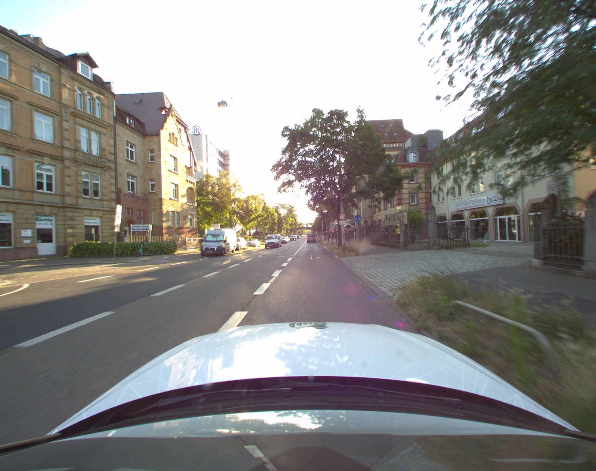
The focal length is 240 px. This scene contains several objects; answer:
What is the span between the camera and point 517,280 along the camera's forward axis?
5871 mm

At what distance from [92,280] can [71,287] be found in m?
1.24

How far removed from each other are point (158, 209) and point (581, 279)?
3263 centimetres

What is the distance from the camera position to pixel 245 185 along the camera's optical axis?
164ft

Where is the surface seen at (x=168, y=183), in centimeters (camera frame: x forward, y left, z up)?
(2954, 1594, 637)

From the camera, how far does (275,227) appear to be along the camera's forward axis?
58808 millimetres

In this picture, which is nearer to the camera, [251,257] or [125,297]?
[125,297]

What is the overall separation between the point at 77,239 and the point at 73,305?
787 inches

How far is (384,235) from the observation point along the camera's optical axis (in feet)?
71.0

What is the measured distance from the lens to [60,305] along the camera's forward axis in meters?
6.01

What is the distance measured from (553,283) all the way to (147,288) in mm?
10854

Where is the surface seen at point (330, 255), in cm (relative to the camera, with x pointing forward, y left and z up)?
(1753, -246, -144)

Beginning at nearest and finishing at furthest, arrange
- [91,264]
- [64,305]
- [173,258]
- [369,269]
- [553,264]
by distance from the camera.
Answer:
1. [64,305]
2. [553,264]
3. [369,269]
4. [91,264]
5. [173,258]

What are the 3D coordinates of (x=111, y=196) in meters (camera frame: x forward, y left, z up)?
(23.54, 18.15, 3.77)

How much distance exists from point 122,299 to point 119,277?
218 inches

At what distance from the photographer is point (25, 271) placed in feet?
43.0

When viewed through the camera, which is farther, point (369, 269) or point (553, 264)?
point (369, 269)

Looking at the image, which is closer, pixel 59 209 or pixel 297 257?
pixel 297 257

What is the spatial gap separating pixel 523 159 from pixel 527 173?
2.55 ft

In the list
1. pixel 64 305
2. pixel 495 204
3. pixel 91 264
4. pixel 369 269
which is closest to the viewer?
pixel 64 305

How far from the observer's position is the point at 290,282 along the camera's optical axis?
755cm

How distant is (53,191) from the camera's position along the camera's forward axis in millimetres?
19562

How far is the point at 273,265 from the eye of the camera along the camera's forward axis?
12173mm
